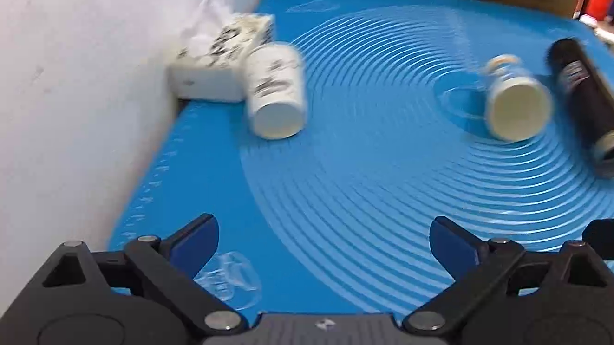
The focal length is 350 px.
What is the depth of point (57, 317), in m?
0.048
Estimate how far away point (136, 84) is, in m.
0.310
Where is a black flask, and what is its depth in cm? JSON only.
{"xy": [590, 108], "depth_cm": 29.4}
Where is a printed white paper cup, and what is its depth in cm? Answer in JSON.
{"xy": [275, 94], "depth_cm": 30.9}
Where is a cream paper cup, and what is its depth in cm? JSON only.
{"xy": [516, 108], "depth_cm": 30.6}
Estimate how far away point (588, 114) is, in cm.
29.4
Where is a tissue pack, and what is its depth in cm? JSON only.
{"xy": [218, 61], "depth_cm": 35.3}
